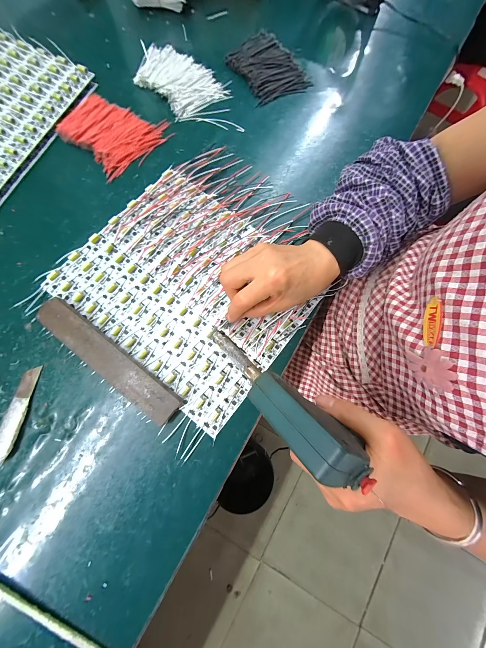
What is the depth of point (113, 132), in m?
0.346
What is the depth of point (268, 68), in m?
0.381
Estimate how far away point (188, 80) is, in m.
0.371
